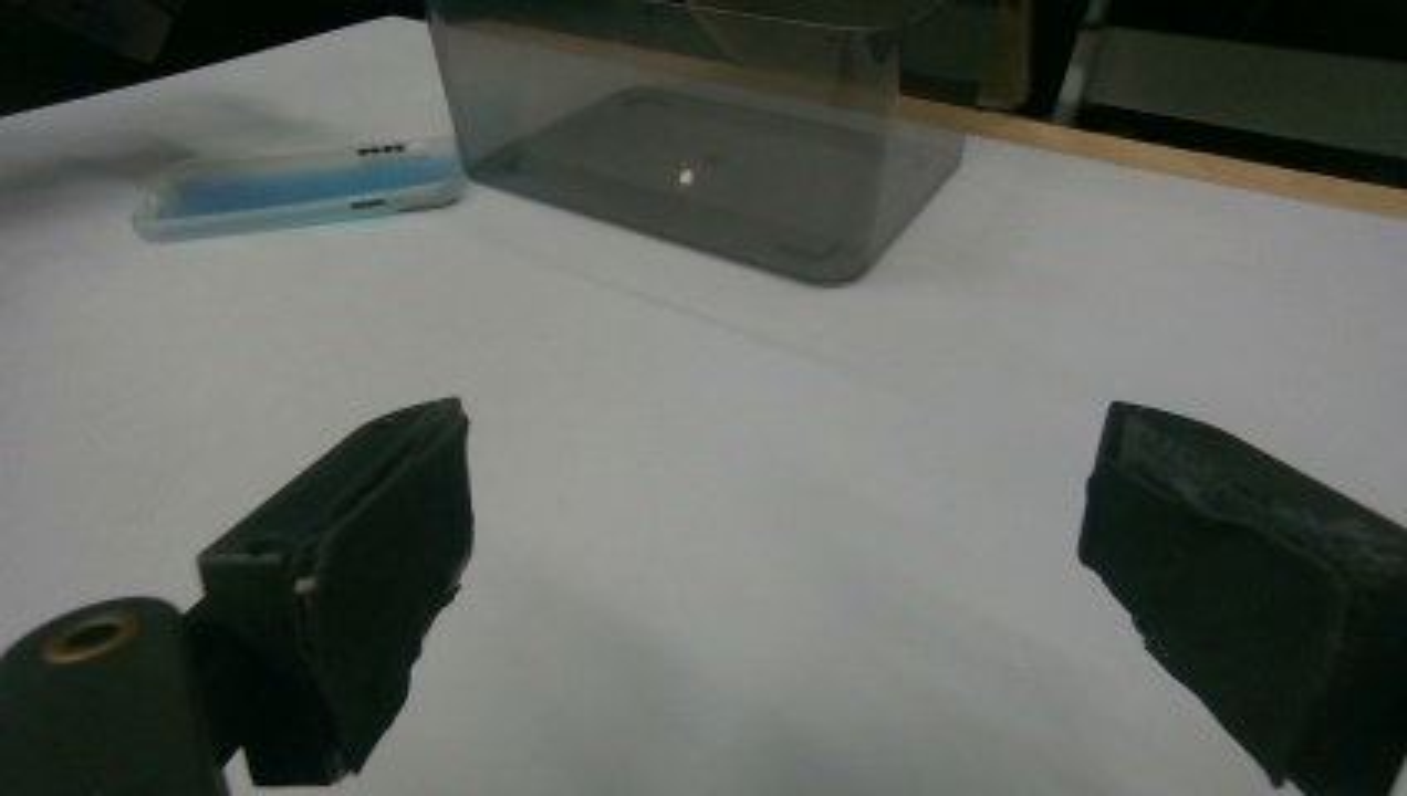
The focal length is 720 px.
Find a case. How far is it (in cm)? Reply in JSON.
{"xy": [300, 184], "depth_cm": 37.1}
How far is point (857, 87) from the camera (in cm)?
24.1
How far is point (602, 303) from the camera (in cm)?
28.6
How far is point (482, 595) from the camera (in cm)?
18.7
